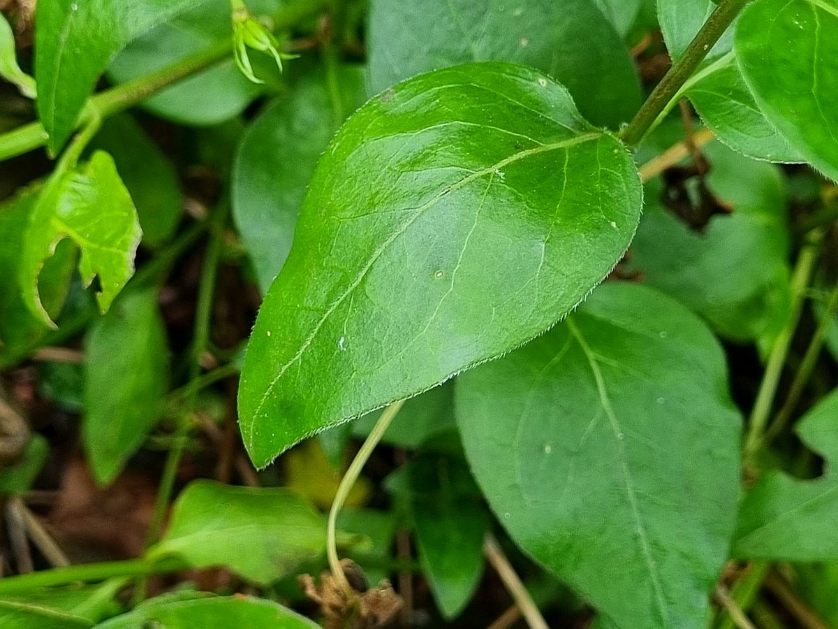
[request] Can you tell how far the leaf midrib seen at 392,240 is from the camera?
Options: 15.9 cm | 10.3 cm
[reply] 15.9 cm
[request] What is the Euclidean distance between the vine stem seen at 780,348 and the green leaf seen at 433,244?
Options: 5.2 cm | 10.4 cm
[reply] 10.4 cm
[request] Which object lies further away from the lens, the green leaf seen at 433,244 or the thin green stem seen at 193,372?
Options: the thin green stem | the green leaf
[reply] the thin green stem
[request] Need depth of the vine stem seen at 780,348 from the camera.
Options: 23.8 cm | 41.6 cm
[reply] 23.8 cm
